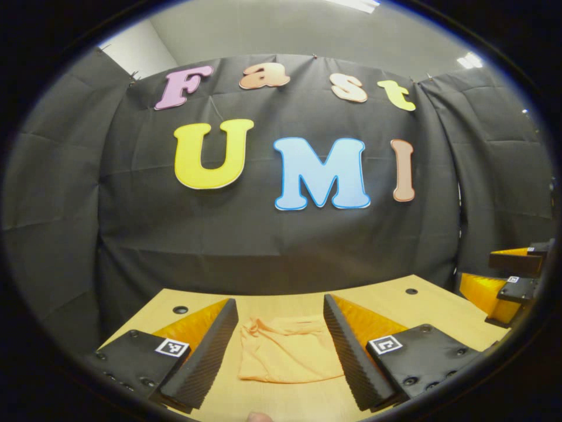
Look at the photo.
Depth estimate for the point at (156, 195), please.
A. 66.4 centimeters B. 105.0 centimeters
A
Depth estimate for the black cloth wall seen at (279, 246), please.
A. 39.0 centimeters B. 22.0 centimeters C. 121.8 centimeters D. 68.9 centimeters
D
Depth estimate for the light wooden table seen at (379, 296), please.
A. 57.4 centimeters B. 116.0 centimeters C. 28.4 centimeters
A
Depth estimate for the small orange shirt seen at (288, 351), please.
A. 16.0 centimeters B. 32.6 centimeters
B
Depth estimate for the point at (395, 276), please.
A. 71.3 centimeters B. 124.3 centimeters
A
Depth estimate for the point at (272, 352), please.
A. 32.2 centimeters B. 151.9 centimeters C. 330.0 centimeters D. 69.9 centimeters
A
